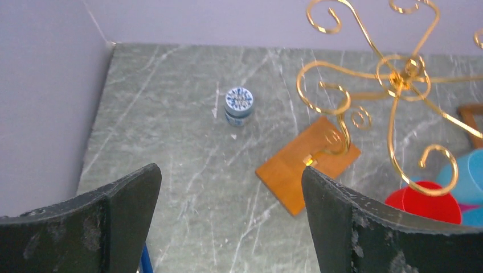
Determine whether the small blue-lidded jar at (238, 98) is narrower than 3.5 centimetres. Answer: No
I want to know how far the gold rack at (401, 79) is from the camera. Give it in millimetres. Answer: ~250 millimetres
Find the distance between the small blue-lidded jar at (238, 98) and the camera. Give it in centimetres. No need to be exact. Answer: ~52 centimetres
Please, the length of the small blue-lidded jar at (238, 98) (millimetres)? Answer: ~88 millimetres
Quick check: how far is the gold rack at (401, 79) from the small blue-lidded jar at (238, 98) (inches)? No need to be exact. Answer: ~13 inches
